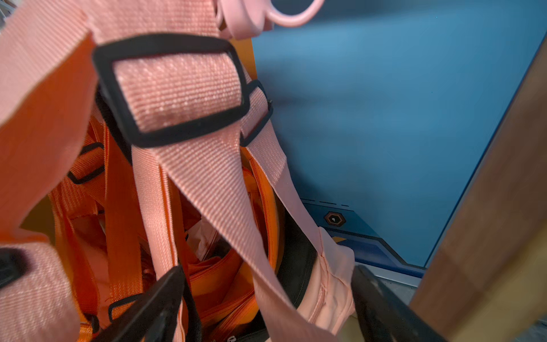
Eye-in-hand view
Give the horizontal offset in the image from the fingertips to the pink bag at x=331, y=281. Report lengths in centimetres. Roughly is fine. Answer in a sentence.
Answer: The sideways correction needed to align the end effector with the pink bag at x=331, y=281 is 7 centimetres right.
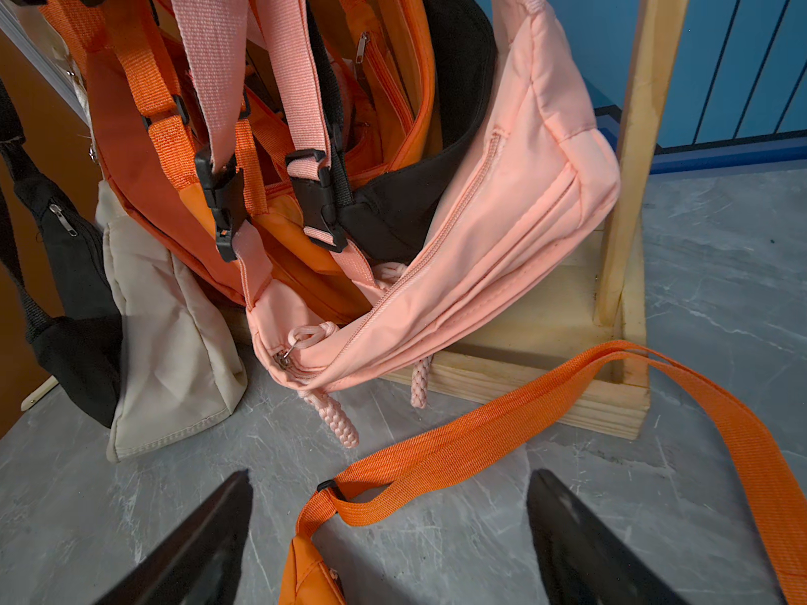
Give the horizontal offset in the image from the fingertips to the orange strap at x=466, y=445. Report lengths in centimetres. Roughly is fine. Answer in a sentence.
Answer: The sideways correction needed to align the end effector with the orange strap at x=466, y=445 is 6 centimetres right.
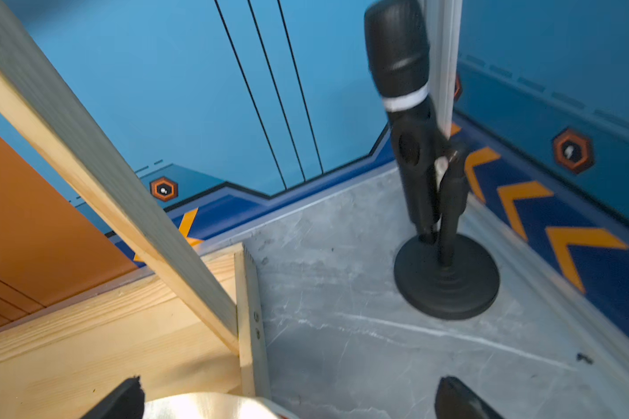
Give the horizontal offset in the image from the fingertips to the microphone at x=421, y=149. Report lengths in centimetres. Roughly is fine. Answer in a sentence.
Answer: The sideways correction needed to align the end effector with the microphone at x=421, y=149 is 11 centimetres right.
